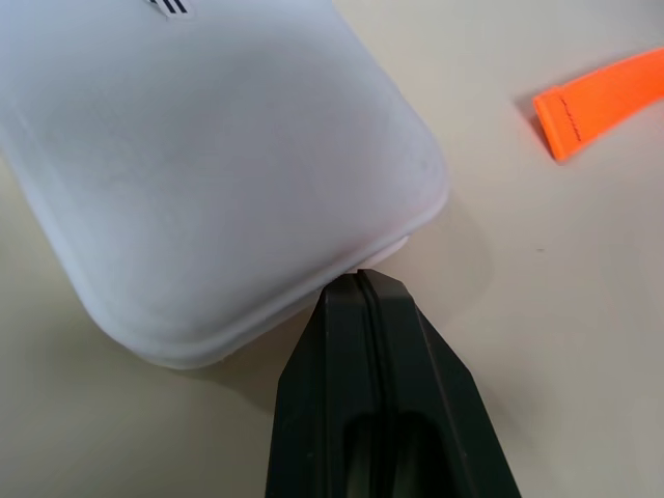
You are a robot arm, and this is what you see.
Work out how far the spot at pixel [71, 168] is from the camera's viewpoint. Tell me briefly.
3.0 in from the camera.

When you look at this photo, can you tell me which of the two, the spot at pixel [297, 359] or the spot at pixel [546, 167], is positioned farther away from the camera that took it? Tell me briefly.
The spot at pixel [546, 167] is the farther one.

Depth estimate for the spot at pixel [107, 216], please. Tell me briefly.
The camera is 2.9 in from the spot at pixel [107, 216].

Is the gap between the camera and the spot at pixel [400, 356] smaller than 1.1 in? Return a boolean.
False

